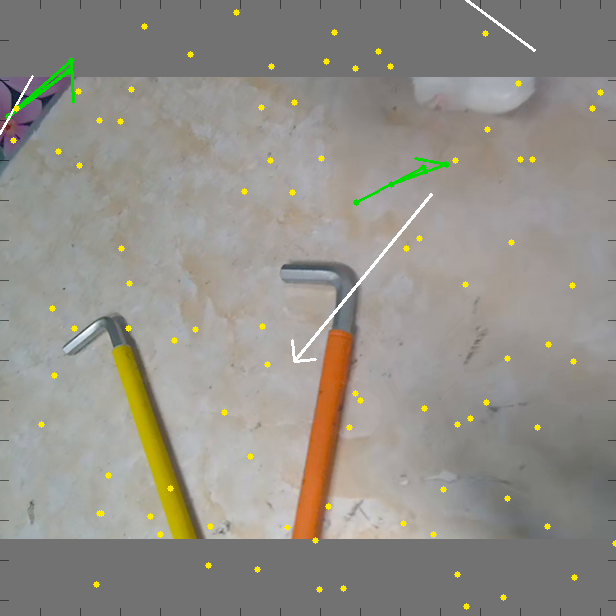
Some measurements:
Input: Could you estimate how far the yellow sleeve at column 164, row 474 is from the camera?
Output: Roughly 21 centimetres.
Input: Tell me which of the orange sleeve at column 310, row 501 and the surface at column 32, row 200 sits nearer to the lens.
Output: The orange sleeve at column 310, row 501.
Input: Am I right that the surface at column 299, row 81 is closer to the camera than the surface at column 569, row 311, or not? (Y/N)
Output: N.
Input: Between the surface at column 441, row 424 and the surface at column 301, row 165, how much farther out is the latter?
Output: Roughly 7 centimetres.
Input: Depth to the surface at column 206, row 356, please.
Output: Roughly 23 centimetres.
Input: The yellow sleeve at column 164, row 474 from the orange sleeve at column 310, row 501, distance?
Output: Roughly 7 centimetres.
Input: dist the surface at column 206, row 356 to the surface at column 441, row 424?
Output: Roughly 12 centimetres.
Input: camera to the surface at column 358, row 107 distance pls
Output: Roughly 25 centimetres.
